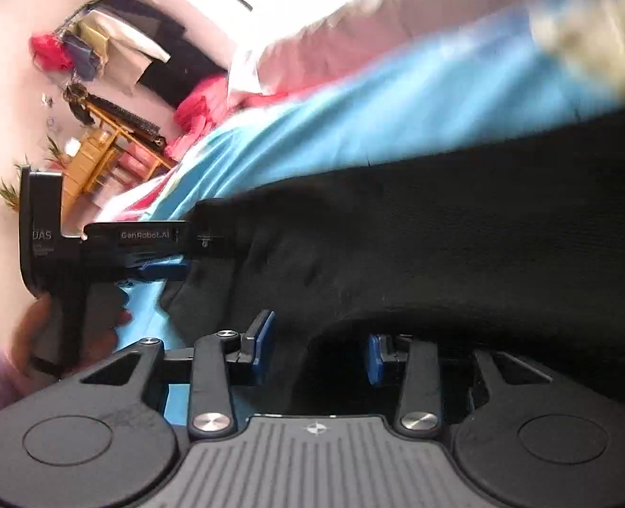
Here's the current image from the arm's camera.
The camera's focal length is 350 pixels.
Of pixel (343, 35) and pixel (79, 312), which has the smaller depth?
Pixel (79, 312)
What's the distance to pixel (224, 67) from the camera position? Spell it out.
One hundred ninety-two centimetres
Find the difference in distance from the camera, pixel (61, 56) versus pixel (534, 184). Spell it out.
One hundred thirty-two centimetres
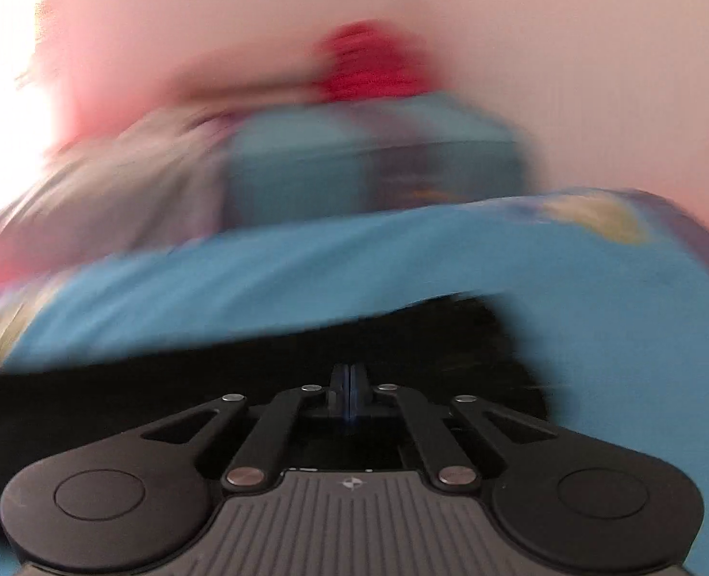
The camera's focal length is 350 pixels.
Of pixel (501, 309) and pixel (268, 542), which has the smaller depth?
Pixel (268, 542)
What's the distance to pixel (244, 158) from the camera position? Spell it out.
Sixty-five centimetres
Find the difference in distance from the camera, pixel (87, 227) versus pixel (589, 76). Spell it out.
Thirteen centimetres
